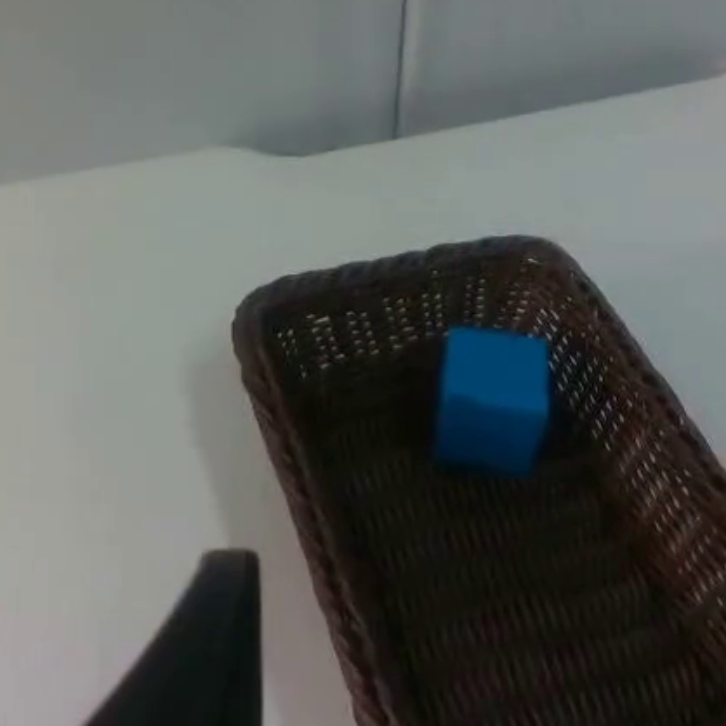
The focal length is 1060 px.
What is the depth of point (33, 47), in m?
0.67
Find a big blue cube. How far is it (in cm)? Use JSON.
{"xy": [495, 382], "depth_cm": 51.4}
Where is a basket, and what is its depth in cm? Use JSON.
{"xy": [603, 587], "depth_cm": 50.2}
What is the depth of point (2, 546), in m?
0.53
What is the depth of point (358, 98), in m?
0.77
